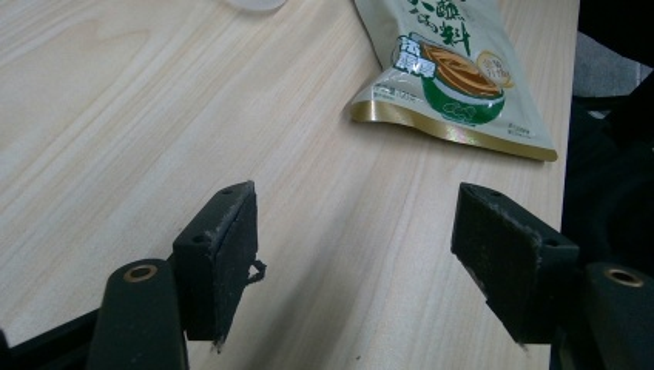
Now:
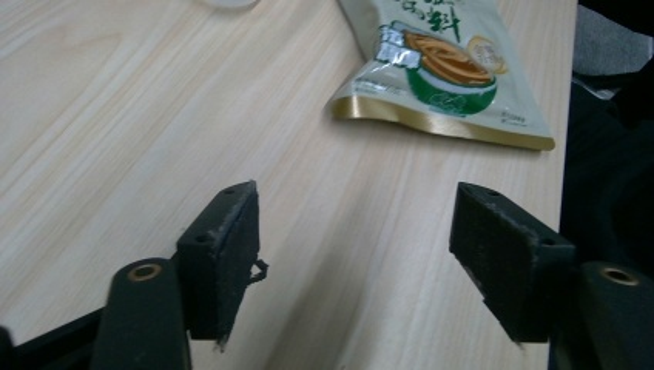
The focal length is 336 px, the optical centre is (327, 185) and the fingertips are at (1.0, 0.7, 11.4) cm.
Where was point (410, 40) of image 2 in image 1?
[426, 51]
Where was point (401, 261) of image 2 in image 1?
[413, 260]
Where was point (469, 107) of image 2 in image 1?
[479, 117]
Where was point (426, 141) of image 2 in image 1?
[438, 146]
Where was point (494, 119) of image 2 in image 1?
[501, 129]
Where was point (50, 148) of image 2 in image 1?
[80, 135]
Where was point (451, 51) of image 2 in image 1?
[463, 64]
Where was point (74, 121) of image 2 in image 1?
[105, 110]
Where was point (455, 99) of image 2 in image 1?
[466, 109]
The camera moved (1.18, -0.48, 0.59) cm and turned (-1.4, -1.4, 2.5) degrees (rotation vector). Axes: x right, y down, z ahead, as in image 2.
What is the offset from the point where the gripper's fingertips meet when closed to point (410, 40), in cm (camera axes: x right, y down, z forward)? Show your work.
Match in image 1: (426, 51)
Lens distortion: small
With the camera's turn undone = (426, 51) rotated by (1.4, 1.4, -2.5) degrees = (430, 36)
Disparity in x = 430 − 410 = 20 px
Pixels from centre = 430 − 327 = 103 px
Depth = (focal length × move right − pixels from centre × move ahead) / disparity = (336 × 1.18 − 103 × 0.59) / 20 = (396.48 − 60.77) / 20 = 335.71 / 20 = 16.8 cm
Right of the camera = (x − centre x) × depth / focal length = (410 − 327) × 16.8 / 336 = 4.2 cm
Down from the camera = (y − centre y) × depth / focal length = (40 − 185) × 16.8 / 336 = -7.2 cm
From the fingertips = (right, down, depth) − fingertips = (4.2, -7.2, 16.8) − (1.0, 0.7, 11.4) = (3.2, -7.9, 5.4) cm
Would the fingertips close on that exact spot? no
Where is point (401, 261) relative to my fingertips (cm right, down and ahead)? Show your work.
Match in image 1: (413, 260)
Lens distortion: small
With the camera's turn undone = (413, 260) rotated by (1.4, 1.4, -2.5) degrees = (424, 248)
Disparity in x = 424 − 401 = 23 px
Pixels from centre = 424 − 327 = 97 px
Depth = (focal length × move right − pixels from centre × move ahead) / disparity = (336 × 1.18 − 97 × 0.59) / 23 = (396.48 − 57.23) / 23 = 339.25 / 23 = 14.8 cm
Right of the camera = (x − centre x) × depth / focal length = (401 − 327) × 14.8 / 336 = 3.3 cm
Down from the camera = (y − centre y) × depth / focal length = (261 − 185) × 14.8 / 336 = 3.3 cm
From the fingertips = (right, down, depth) − fingertips = (3.3, 3.3, 14.8) − (1.0, 0.7, 11.4) = (2.3, 2.6, 3.4) cm
Would the fingertips close on that exact spot? no
